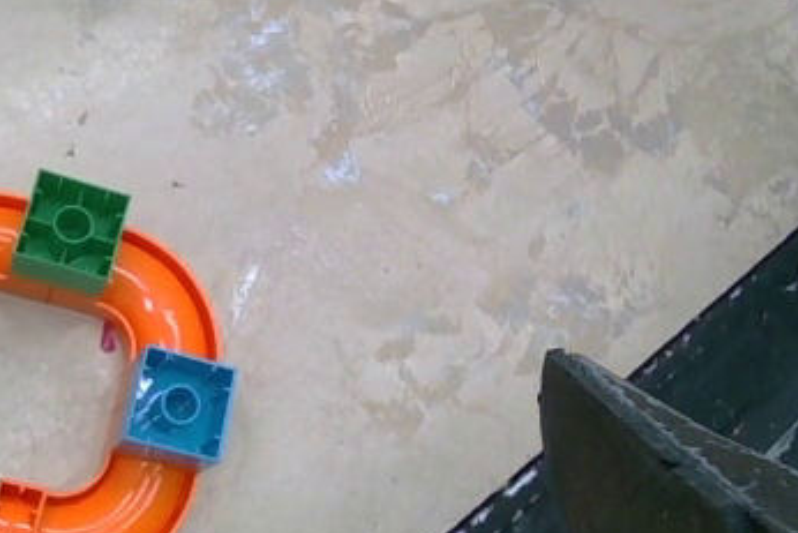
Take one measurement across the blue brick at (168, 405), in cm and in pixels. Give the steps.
Real size ≈ 3.3 cm
Edge pixels: (127, 397), (227, 417)
Size in the image = √((227 - 127)² + (417 - 397)²) = 102 px
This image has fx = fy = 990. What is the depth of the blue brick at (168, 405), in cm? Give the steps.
Depth = focal length · real size / size in the image = 990 · 3.3 / 102 = 32.0 cm
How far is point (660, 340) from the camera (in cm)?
44.4
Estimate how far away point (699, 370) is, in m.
0.441
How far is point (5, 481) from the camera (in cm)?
30.5
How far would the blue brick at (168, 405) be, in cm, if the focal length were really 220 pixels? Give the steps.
Depth = focal length · real size / size in the image = 220 · 3.3 / 102 = 7.1 cm
